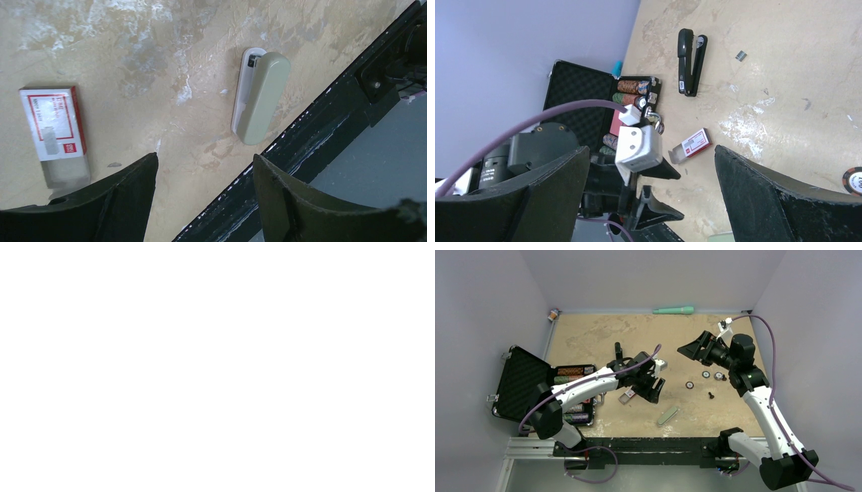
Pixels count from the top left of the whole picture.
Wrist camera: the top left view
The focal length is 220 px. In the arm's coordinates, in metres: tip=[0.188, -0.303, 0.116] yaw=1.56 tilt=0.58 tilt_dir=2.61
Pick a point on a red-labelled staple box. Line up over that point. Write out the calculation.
Red-labelled staple box: pixel (55, 130)
Where the gripper would land: (178, 113)
Gap right in the image ≈ -0.117 m
Gap up in the image ≈ -0.001 m
Image right, in the arm's axes = (cos(yaw), sin(yaw)) = (cos(1.56), sin(1.56)) = (0.011, 1.000)
Image up, in the arm's axes = (-sin(yaw), cos(yaw)) = (-1.000, 0.011)
Move = gap right * image right + gap up * image up = -0.117 * (0.011, 1.000) + (-0.001) * (-1.000, 0.011) = (0.000, -0.117) m
New position = tip + move = (0.188, -0.303) + (0.000, -0.117) = (0.188, -0.420) m
Length of the move = sqrt(0.000^2 + (-0.117)^2) = 0.117 m
Lined up before the move (within 0.02 m)? 0.117 >= 0.02, so no
